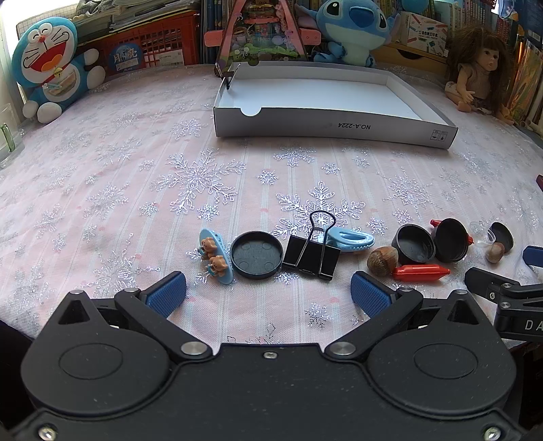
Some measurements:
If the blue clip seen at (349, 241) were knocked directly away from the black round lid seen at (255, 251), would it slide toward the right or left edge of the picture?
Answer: Right.
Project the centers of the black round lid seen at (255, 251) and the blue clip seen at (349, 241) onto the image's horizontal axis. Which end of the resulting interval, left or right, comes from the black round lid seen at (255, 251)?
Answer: Left.
